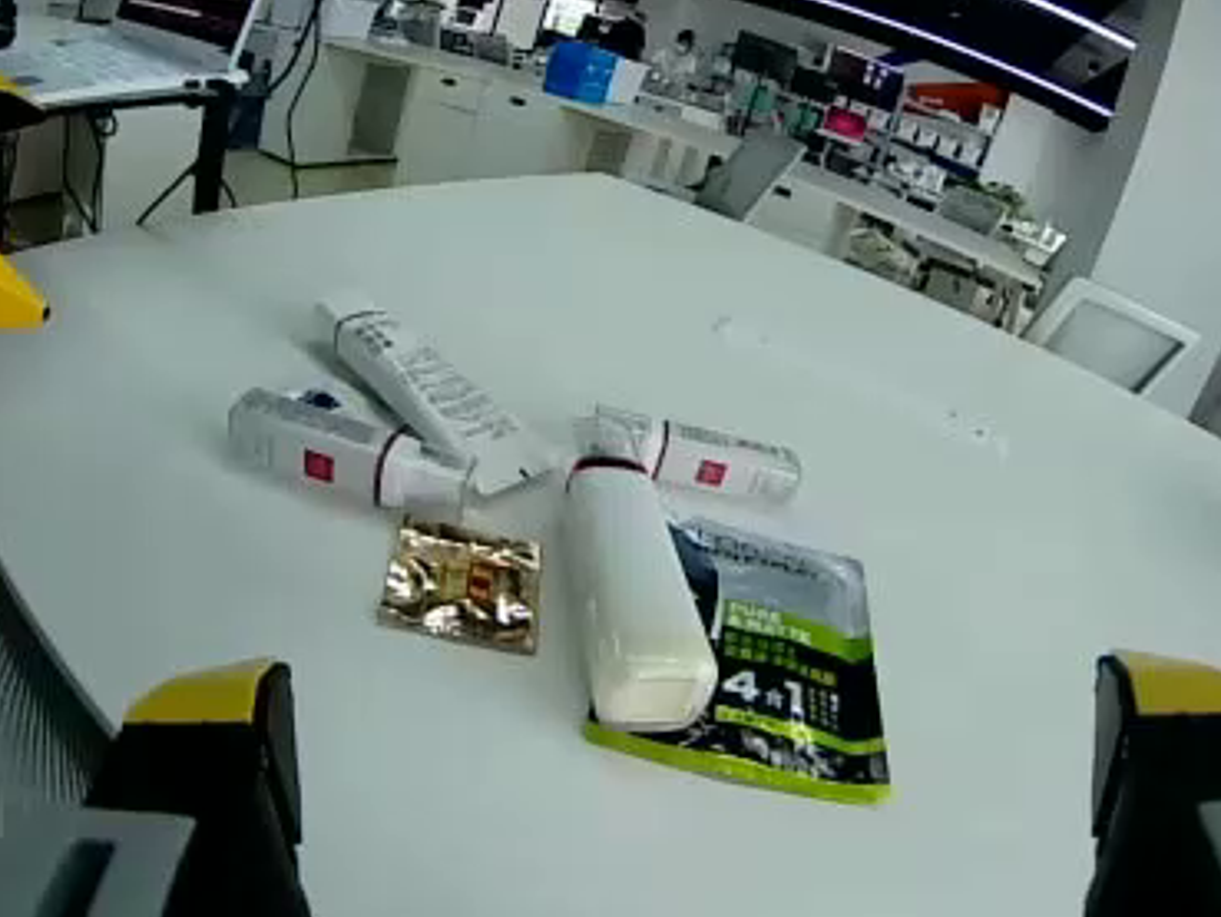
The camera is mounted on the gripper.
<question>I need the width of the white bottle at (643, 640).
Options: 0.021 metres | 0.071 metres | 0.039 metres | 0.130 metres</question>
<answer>0.039 metres</answer>
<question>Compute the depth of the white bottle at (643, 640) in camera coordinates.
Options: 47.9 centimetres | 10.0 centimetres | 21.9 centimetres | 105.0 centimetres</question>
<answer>21.9 centimetres</answer>
